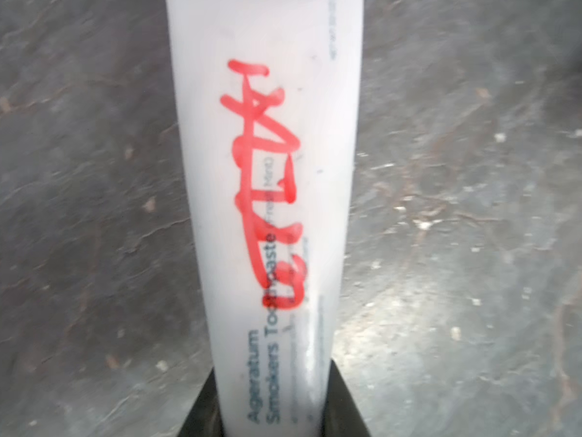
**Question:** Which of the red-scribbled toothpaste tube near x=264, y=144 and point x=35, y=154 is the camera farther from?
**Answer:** Point x=35, y=154.

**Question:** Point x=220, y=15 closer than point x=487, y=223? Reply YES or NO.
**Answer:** YES.

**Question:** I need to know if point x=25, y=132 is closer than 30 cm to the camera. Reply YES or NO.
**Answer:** YES.

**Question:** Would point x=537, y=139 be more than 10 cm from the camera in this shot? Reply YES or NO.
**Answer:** YES.

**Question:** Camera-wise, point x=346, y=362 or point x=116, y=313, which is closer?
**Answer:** Point x=116, y=313.

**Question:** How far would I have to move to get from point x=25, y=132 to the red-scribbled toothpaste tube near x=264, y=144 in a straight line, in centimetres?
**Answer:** ~13.2 cm.

